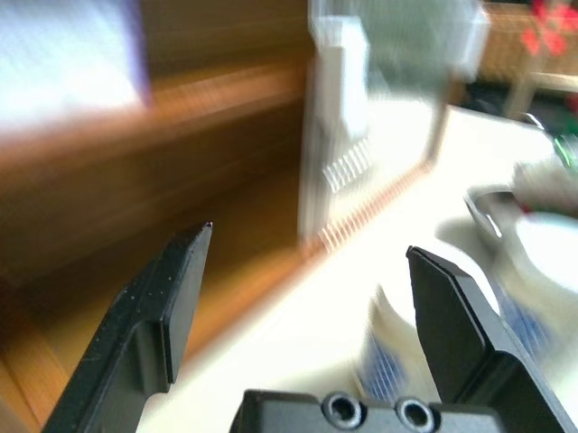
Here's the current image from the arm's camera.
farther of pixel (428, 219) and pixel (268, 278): pixel (428, 219)
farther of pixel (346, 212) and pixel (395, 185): pixel (395, 185)
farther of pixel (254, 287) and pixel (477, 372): pixel (254, 287)
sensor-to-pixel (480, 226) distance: 35.7 centimeters
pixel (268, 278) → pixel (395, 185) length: 18.6 centimeters
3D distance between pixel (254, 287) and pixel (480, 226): 23.4 centimeters
